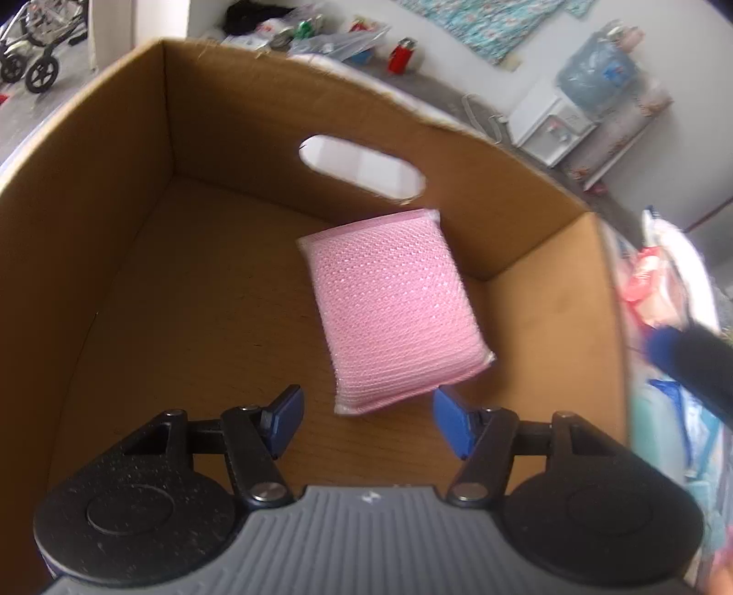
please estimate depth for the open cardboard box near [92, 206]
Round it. 13 centimeters.
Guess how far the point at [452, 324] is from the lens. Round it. 20 centimeters.
